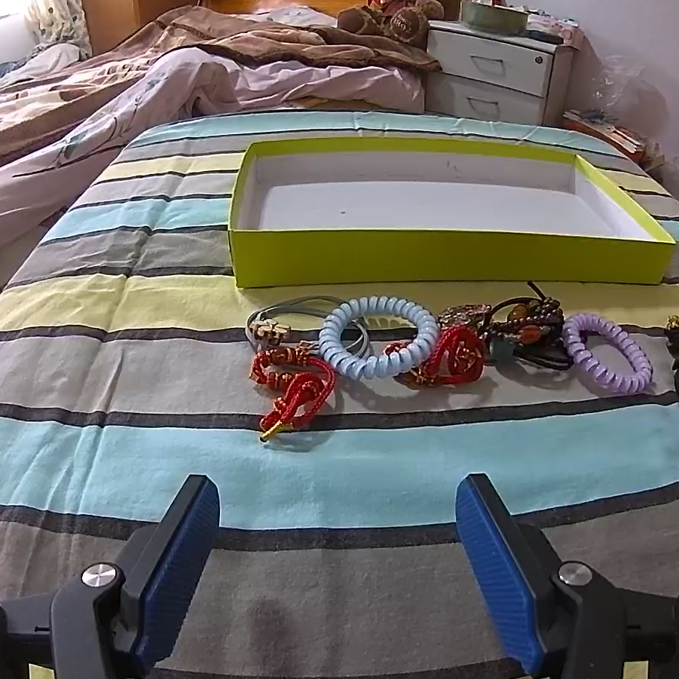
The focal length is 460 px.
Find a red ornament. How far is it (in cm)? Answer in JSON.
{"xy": [452, 359], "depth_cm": 19.0}
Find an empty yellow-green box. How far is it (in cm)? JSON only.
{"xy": [452, 261], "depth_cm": 23.8}
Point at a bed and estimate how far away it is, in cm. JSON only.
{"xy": [45, 136], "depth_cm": 67.5}
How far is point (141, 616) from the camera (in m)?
0.066
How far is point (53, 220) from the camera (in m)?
0.604
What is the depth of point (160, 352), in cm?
20.8
